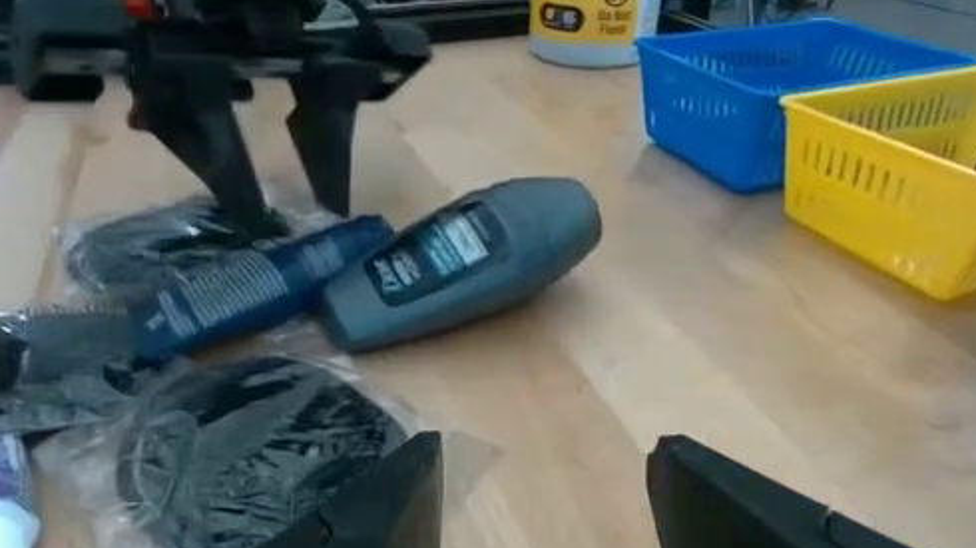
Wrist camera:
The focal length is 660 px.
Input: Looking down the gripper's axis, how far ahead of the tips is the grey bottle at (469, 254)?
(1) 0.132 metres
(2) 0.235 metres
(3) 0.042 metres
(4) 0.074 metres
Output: 1
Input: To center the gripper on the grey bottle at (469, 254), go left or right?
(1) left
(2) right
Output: 1
